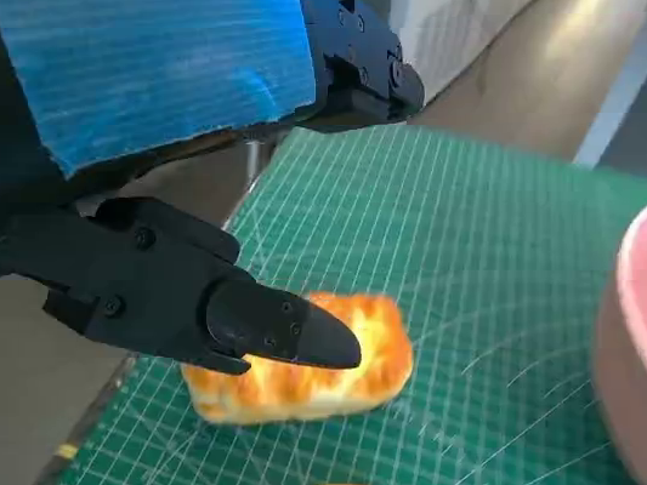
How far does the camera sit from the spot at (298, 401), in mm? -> 224 millimeters
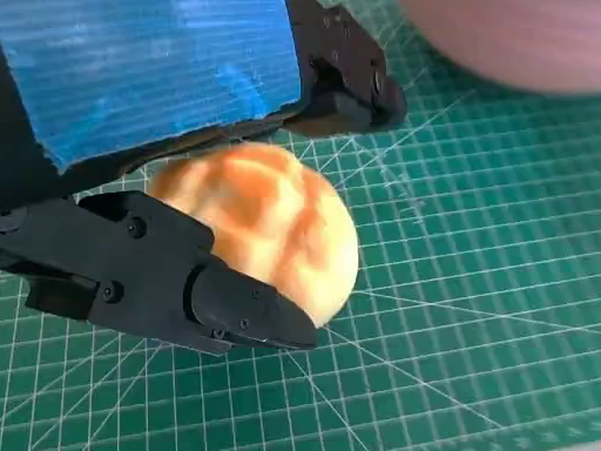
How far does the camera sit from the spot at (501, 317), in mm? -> 179 millimeters
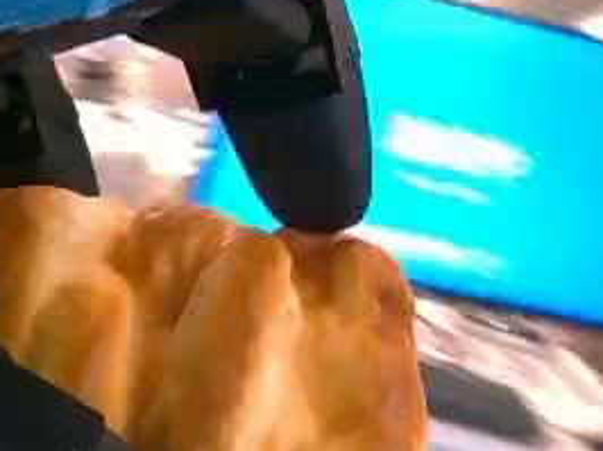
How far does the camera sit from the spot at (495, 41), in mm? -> 1159 millimeters
